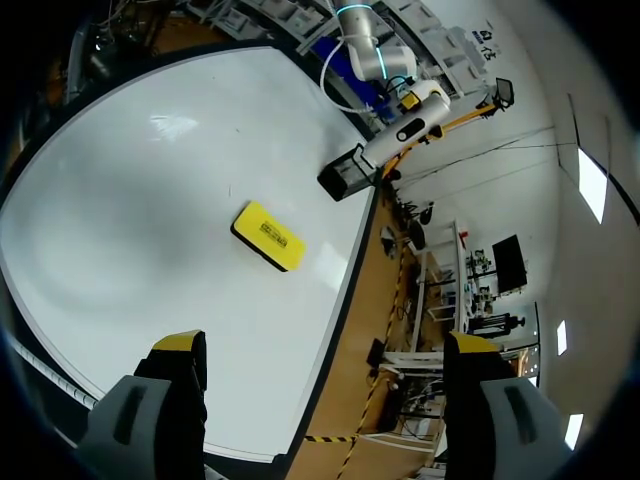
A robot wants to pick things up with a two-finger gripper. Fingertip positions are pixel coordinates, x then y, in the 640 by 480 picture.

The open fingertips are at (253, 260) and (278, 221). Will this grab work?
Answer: Yes

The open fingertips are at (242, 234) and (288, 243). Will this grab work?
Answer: No

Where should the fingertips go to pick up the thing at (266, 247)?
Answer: [[245, 256], [268, 208]]

